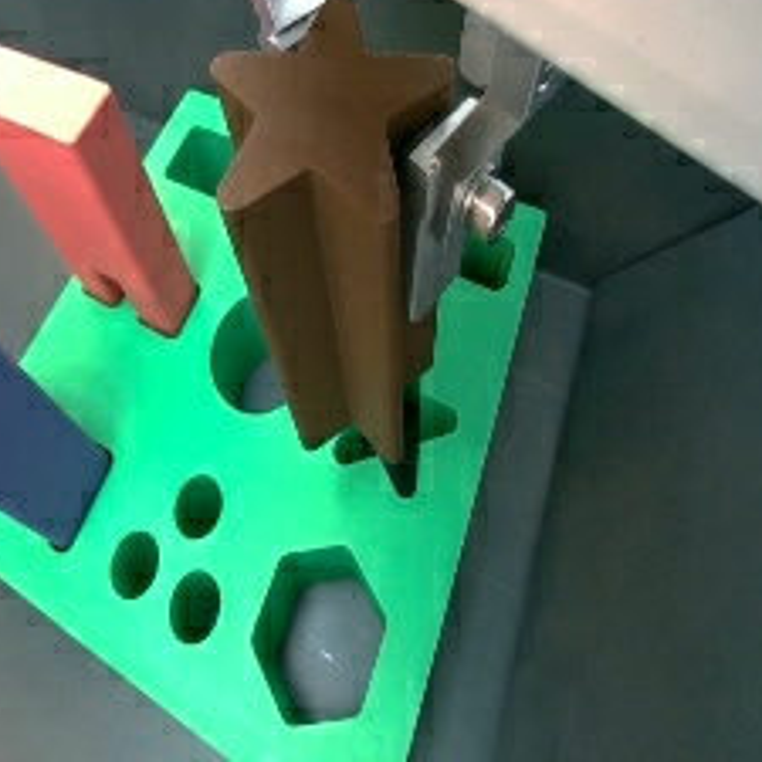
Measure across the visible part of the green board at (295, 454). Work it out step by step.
Physical size ≈ 23.0 cm
Edge pixels: (24, 359), (469, 515)
Size in the image = √((469 - 24)² + (515 - 359)²) = 472 px
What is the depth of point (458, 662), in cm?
24.3
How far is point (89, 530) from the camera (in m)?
0.23
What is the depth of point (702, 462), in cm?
21.0
